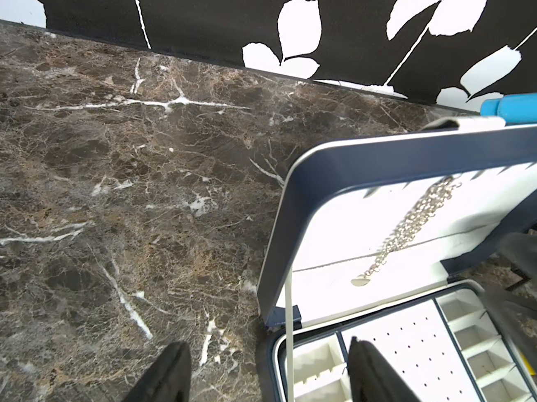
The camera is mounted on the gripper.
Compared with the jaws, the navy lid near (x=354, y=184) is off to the right.
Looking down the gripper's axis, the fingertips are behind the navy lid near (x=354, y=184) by 5.5 cm.
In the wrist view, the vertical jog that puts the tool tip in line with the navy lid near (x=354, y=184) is 3.4 cm up.
